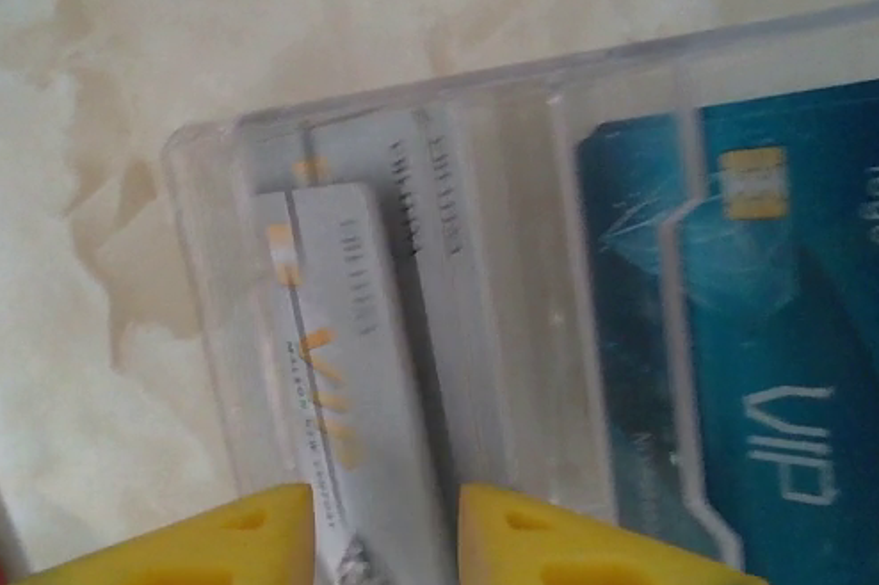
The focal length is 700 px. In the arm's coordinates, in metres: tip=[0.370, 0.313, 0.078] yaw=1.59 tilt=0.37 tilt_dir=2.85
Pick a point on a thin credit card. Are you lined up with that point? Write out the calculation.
Thin credit card: at (342, 354)
Where the gripper would land: (371, 456)
Error right in the picture ~ -0.005 m
Error up in the picture ~ 0.016 m
Picture right, in the arm's axes = (cos(yaw), sin(yaw)) = (cos(1.59), sin(1.59)) = (-0.019, 1.000)
Picture up, in the arm's axes = (-sin(yaw), cos(yaw)) = (-1.000, -0.019)
Move = error right * picture right + error up * picture up = -0.005 * (-0.019, 1.000) + 0.016 * (-1.000, -0.019) = (-0.016, -0.005) m
New position = tip + move = (0.370, 0.313) + (-0.016, -0.005) = (0.354, 0.308) m
Length of the move = sqrt((-0.016)**2 + (-0.005)**2) = 0.017 m
Lined up (within 0.02 m)? 0.017 < 0.02, so yes
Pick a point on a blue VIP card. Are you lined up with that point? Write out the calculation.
Blue VIP card: at (814, 253)
Where the gripper would land: (371, 456)
Error right in the picture ~ 0.062 m
Error up in the picture ~ 0.035 m
Picture right, in the arm's axes = (cos(yaw), sin(yaw)) = (cos(1.59), sin(1.59)) = (-0.019, 1.000)
Picture up, in the arm's axes = (-sin(yaw), cos(yaw)) = (-1.000, -0.019)
Move = error right * picture right + error up * picture up = 0.062 * (-0.019, 1.000) + 0.035 * (-1.000, -0.019) = (-0.036, 0.061) m
New position = tip + move = (0.370, 0.313) + (-0.036, 0.061) = (0.334, 0.374) m
Length of the move = sqrt((-0.036)**2 + 0.061**2) = 0.071 m
Lined up (within 0.02 m)? 0.071 >= 0.02, so no
